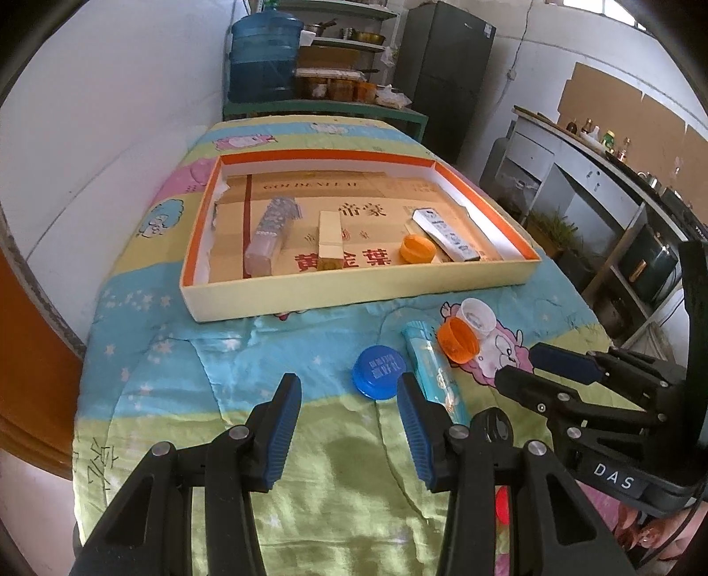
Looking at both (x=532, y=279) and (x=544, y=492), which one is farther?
(x=532, y=279)

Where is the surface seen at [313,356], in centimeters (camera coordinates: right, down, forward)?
(-2.2, 2.7, 15.3)

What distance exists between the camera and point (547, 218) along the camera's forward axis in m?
1.104

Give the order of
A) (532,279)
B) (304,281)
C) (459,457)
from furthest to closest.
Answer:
(532,279) > (304,281) > (459,457)

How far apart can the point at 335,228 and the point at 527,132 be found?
1472 millimetres

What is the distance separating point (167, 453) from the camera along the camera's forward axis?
0.199 feet

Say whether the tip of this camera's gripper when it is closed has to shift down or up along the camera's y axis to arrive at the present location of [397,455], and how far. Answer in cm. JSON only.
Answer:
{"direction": "down", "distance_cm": 4.0}

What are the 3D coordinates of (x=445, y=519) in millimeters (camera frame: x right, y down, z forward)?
(48, 107, 102)

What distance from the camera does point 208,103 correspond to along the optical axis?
48.2 centimetres

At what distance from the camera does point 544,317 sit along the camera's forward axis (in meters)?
0.211

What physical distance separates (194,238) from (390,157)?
280 millimetres

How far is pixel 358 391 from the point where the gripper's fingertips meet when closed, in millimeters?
18

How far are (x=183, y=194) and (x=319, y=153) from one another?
0.570 ft

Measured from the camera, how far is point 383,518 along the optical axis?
102 millimetres

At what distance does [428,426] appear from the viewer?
81 millimetres

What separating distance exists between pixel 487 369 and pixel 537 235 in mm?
1320

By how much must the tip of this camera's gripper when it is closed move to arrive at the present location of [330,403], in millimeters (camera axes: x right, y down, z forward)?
(-10, 15, 7)

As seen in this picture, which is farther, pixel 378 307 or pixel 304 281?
pixel 378 307

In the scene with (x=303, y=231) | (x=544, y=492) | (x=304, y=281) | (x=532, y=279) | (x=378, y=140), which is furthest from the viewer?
(x=378, y=140)

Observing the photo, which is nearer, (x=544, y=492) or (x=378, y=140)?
(x=544, y=492)

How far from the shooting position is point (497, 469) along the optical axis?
0.202 feet

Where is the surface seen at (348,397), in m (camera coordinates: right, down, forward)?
(-0.001, 0.047, 0.141)

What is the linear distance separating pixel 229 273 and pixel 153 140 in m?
0.265

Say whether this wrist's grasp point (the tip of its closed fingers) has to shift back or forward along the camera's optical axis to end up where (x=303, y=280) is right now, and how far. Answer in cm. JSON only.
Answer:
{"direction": "forward", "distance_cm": 2.0}

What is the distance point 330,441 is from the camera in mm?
124

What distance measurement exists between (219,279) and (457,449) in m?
0.179

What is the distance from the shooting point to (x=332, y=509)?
10.1 centimetres
